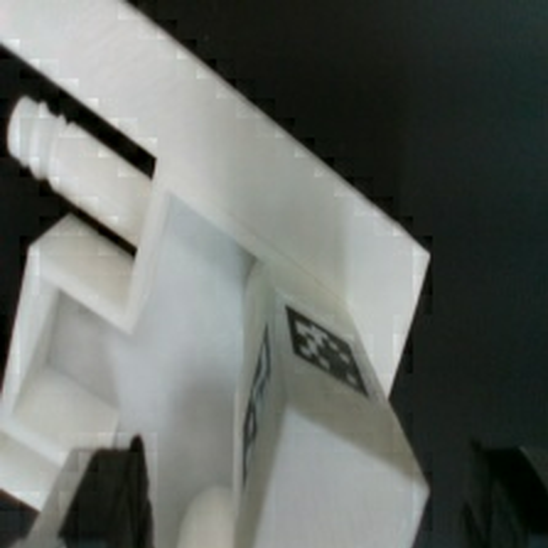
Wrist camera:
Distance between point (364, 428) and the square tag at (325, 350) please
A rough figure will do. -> 22 millimeters.
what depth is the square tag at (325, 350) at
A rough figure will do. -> 101 millimeters.
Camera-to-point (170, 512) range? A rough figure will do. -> 175 millimeters.
